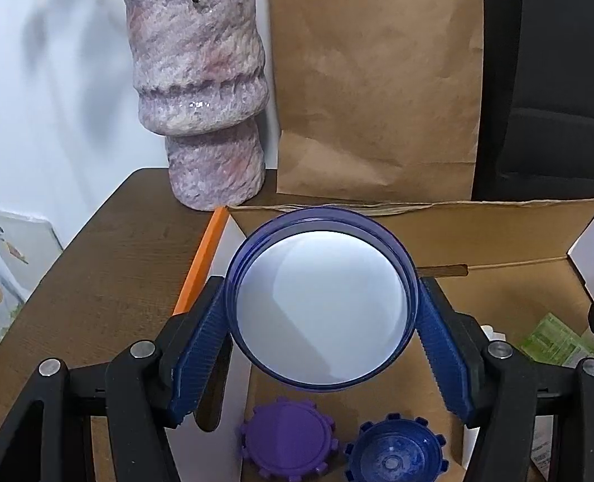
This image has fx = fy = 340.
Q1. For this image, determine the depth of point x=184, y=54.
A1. Approximately 9.1in

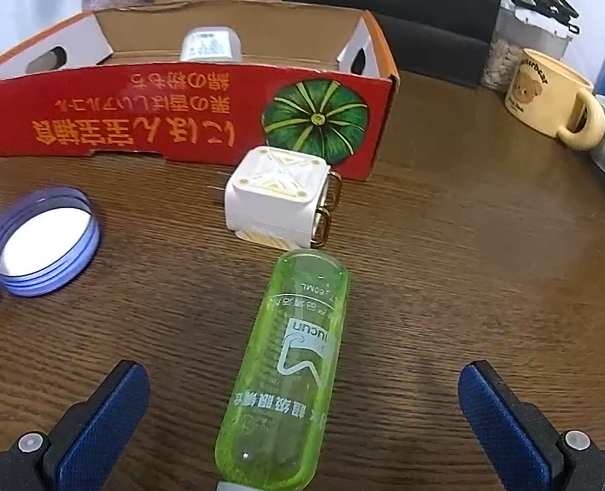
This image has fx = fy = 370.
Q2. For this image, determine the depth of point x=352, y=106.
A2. Approximately 7.4in

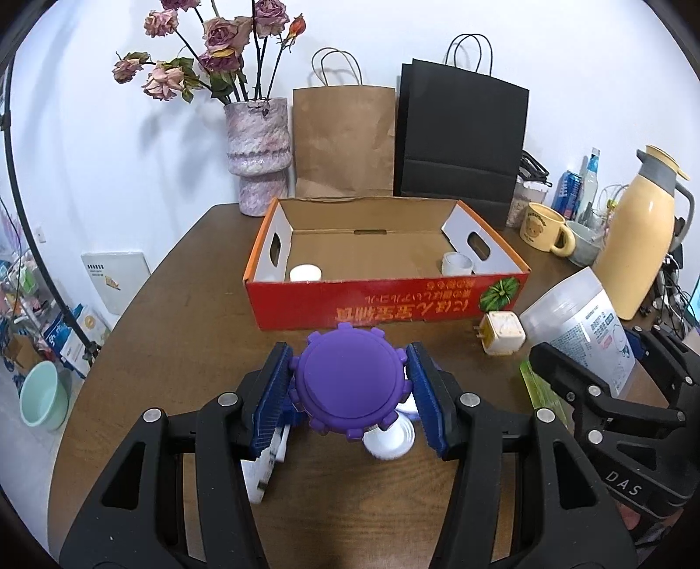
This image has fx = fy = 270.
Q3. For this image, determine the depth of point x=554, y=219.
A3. Approximately 18.4in

